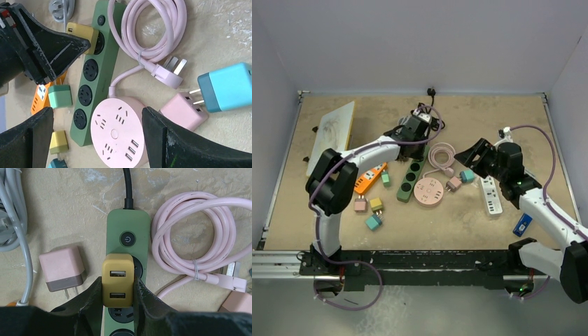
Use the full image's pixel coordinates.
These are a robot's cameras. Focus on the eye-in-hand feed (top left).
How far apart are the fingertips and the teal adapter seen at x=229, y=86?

0.136 meters

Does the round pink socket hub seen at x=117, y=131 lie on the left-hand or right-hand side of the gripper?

right

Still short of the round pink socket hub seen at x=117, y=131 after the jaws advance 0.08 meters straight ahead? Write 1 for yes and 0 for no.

0

